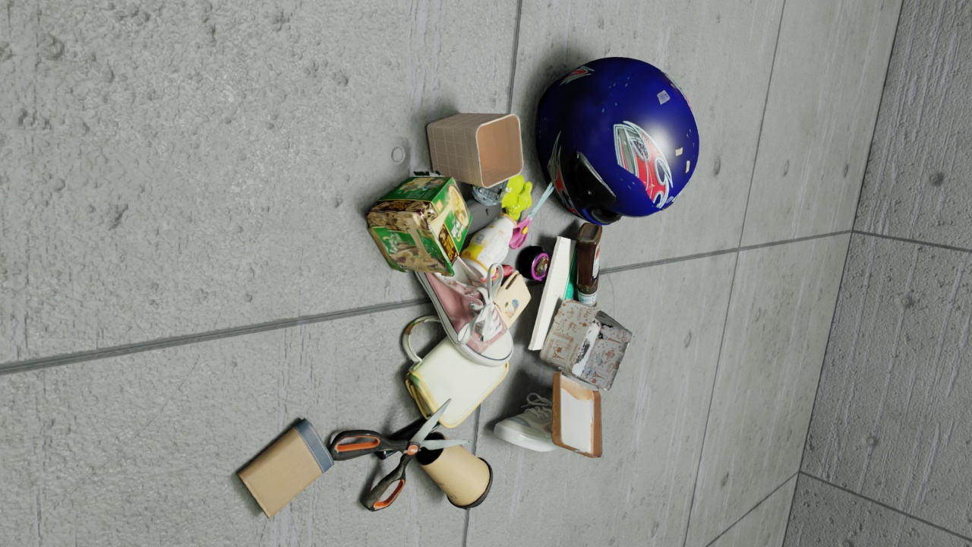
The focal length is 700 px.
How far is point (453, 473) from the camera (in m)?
1.12
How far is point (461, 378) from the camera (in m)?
1.09
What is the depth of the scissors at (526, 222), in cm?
118.0
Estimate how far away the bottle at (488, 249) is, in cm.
111.8
